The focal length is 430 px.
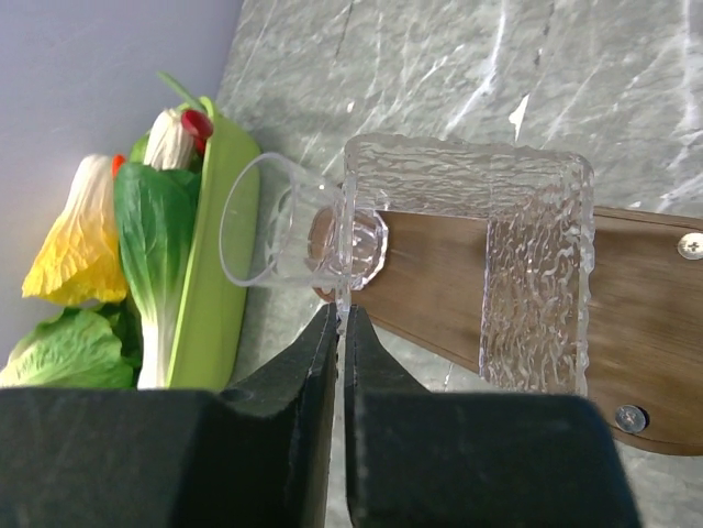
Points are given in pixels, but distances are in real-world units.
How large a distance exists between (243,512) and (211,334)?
413 millimetres

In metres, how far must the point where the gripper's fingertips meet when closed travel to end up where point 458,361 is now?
0.127

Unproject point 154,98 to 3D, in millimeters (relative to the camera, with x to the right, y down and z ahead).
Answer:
(-299, -237, 624)

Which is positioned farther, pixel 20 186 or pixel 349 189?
pixel 20 186

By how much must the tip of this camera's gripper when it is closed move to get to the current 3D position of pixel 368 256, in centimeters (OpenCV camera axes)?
(1.2, -2.2, 15.0)

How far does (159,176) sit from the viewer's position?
0.385 meters

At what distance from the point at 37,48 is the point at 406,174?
600 mm

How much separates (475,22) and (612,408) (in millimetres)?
277

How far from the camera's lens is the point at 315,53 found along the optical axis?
46.9 centimetres

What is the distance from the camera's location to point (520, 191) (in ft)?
0.580

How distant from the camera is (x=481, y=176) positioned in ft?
0.534

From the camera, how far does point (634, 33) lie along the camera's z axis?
238 mm

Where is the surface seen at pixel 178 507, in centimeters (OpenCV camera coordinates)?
(-1.2, 1.6, 2.9)

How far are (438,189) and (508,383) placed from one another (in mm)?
96

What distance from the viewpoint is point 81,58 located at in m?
0.561

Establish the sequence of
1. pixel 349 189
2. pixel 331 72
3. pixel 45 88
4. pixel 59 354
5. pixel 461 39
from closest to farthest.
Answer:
pixel 349 189 < pixel 461 39 < pixel 331 72 < pixel 59 354 < pixel 45 88

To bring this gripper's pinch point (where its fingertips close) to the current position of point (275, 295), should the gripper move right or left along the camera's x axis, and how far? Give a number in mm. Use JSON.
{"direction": "left", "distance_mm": 80}

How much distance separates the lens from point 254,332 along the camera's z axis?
1.489ft

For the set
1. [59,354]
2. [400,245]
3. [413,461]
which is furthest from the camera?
[59,354]

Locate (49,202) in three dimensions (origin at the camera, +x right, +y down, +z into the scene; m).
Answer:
(-0.411, -0.078, 0.568)

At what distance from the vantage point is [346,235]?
0.473 ft

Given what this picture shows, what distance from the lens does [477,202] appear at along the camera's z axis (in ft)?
0.635

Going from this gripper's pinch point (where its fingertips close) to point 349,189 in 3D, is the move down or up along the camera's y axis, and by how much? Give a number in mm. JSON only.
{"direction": "up", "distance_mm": 42}

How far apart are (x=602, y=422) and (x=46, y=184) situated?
2.265 ft

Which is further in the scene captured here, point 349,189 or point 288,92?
point 288,92

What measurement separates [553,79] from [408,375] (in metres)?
0.252

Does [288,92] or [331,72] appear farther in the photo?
[288,92]
